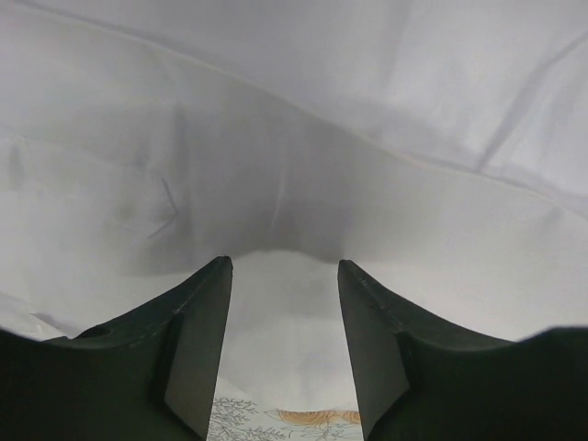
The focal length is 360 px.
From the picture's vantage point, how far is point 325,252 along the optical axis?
16.6 centimetres

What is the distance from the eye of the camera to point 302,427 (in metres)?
0.258

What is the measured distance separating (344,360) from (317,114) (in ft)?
0.477

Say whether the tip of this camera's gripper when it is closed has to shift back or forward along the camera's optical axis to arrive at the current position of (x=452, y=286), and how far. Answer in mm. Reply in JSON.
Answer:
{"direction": "forward", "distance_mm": 23}

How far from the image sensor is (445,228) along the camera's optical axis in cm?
15.4

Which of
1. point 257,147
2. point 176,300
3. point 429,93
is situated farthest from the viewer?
point 257,147

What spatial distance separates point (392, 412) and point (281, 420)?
0.205 m

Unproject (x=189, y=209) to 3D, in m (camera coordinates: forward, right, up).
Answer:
(0.158, -0.043, 0.006)

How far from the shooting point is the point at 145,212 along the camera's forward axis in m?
0.160

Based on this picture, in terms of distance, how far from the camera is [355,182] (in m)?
0.144

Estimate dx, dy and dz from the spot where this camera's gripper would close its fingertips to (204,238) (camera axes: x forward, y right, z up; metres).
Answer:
(0.017, -0.037, 0.011)

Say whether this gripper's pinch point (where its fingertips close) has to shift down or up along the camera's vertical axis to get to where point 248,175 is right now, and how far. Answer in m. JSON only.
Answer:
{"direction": "up", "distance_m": 0.037}

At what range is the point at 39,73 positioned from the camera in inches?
5.07

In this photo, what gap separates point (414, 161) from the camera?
0.438 ft

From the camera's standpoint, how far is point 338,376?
0.219 metres

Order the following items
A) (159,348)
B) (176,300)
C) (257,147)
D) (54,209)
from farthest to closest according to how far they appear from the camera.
(54,209)
(257,147)
(176,300)
(159,348)

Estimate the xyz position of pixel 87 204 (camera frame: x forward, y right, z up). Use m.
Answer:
(0.160, -0.089, 0.009)

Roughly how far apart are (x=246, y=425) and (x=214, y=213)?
0.184m

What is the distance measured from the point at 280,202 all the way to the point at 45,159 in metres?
0.100

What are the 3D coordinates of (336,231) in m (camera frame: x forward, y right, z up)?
(0.159, 0.022, -0.004)

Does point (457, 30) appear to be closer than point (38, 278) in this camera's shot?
Yes

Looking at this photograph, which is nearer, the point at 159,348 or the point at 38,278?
the point at 159,348

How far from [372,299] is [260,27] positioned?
0.301 ft

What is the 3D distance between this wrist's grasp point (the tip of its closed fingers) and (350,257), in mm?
35

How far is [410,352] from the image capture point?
66 mm

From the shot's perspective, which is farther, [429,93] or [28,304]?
[28,304]

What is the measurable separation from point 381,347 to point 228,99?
9.7 cm
